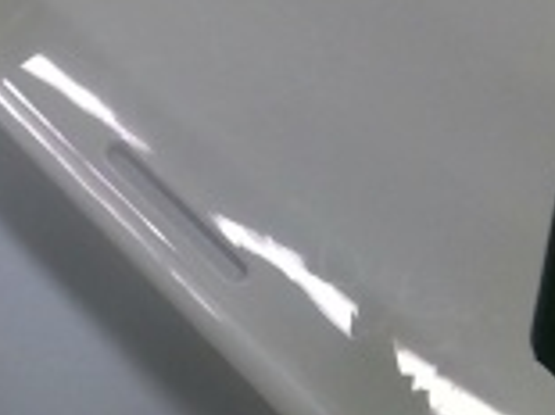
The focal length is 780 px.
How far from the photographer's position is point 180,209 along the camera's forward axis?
0.483 ft

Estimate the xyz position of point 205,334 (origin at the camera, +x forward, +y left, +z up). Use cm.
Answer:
(14.2, 1.3, -2.3)

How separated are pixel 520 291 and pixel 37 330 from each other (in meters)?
0.086

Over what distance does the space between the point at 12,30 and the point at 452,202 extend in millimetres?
92

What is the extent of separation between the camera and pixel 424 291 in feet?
0.489

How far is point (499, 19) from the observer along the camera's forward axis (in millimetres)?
165

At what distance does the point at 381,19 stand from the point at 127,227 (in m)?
0.066

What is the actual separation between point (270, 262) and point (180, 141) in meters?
0.029

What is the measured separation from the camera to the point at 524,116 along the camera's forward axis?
0.160m

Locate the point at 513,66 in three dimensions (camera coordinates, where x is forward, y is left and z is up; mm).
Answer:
(163, -44, 28)

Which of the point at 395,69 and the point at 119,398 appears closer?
the point at 119,398

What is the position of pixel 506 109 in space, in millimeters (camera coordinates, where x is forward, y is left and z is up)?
(160, -42, 19)

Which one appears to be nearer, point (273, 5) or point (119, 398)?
point (119, 398)

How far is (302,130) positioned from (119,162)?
3.6 centimetres

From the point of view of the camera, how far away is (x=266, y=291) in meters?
0.146

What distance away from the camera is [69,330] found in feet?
0.457

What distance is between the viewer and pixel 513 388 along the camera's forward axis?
147 millimetres

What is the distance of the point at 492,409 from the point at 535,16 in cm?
7.6

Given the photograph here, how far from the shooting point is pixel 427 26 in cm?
16.3

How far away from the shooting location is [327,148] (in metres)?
0.154
